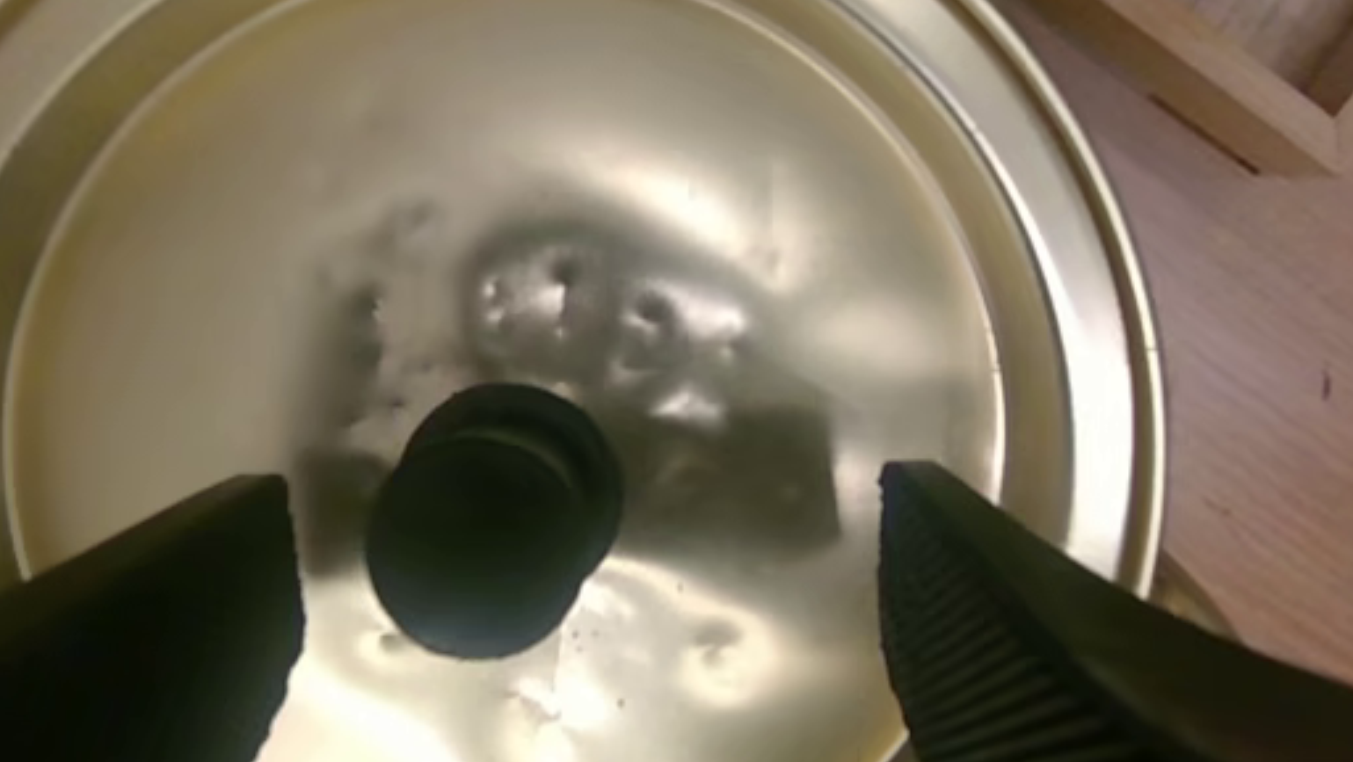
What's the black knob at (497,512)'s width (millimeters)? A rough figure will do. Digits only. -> 23
